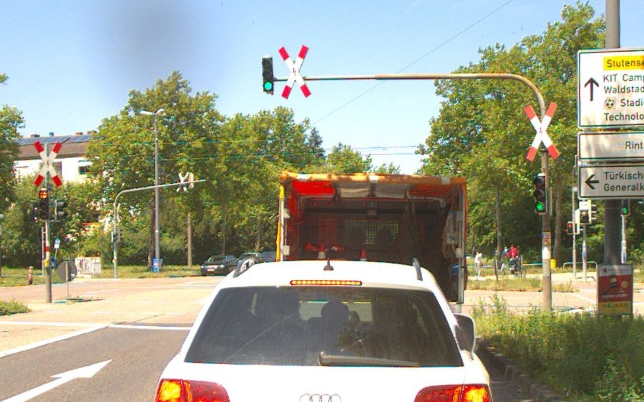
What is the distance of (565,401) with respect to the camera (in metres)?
9.65

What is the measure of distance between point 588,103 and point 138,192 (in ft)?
193

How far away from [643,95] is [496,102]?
44378 mm

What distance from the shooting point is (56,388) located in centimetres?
1117

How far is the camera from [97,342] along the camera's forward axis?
1691 cm

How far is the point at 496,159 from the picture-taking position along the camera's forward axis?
61597 mm

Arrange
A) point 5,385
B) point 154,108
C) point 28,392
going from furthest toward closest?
point 154,108 > point 5,385 > point 28,392

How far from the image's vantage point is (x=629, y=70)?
1843 centimetres

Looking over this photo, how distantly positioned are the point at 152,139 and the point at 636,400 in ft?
228

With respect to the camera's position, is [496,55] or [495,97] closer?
[496,55]

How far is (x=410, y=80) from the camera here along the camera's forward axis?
978 inches

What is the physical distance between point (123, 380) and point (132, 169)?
62.3 meters

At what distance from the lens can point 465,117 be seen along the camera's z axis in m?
69.8

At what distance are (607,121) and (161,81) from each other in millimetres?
61156

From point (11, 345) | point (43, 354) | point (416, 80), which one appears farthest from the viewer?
point (416, 80)

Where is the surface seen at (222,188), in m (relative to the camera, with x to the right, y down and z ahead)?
(-7.76, -0.94, 79.98)

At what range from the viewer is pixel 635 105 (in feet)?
60.3

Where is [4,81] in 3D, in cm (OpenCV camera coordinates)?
(-2212, -792, 7208)

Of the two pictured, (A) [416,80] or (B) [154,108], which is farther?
(B) [154,108]

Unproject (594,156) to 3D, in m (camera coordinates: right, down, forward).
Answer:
(4.94, -0.77, 18.50)

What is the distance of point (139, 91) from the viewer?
7967 cm

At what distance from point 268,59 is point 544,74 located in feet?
122

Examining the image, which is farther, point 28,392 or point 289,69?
point 289,69
